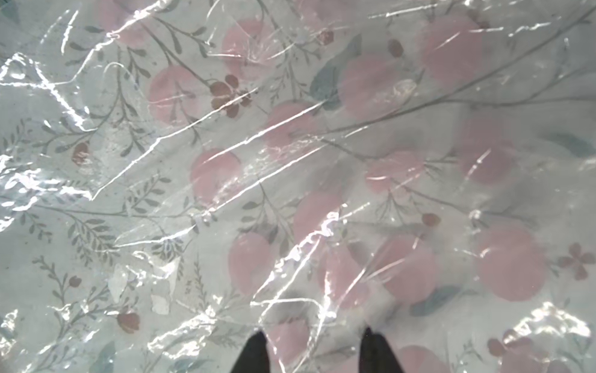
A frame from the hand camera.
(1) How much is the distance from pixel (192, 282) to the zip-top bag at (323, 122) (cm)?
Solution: roughly 9.6 centimeters
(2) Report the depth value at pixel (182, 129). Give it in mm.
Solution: roughly 191 millimeters
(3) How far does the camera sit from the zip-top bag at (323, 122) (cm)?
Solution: roughly 17.9 centimeters
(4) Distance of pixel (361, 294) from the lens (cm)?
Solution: roughly 19.2 centimeters
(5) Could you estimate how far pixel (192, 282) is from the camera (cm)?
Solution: roughly 20.5 centimeters
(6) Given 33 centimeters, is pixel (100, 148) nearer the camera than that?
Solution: yep
